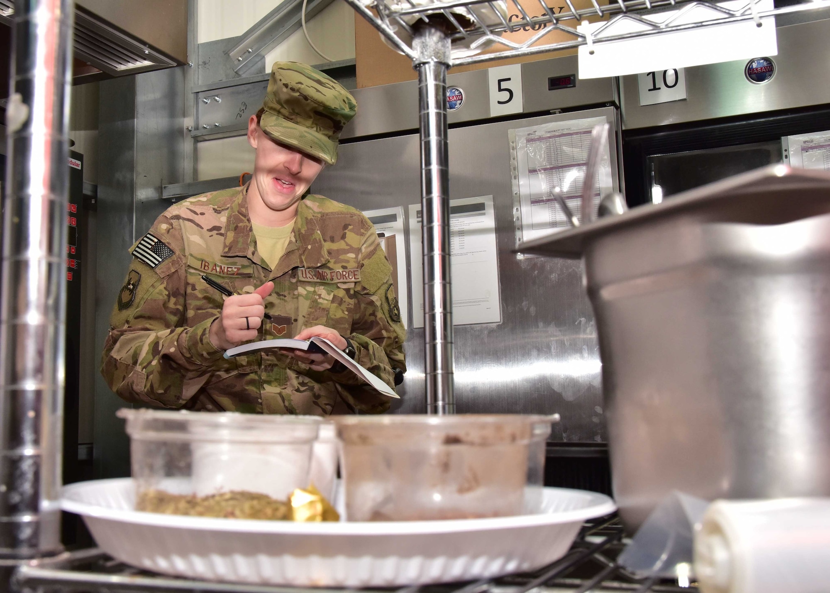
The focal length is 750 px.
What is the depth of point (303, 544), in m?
0.41
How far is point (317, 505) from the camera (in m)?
0.44
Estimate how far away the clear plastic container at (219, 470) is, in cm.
46.9
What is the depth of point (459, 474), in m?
0.44
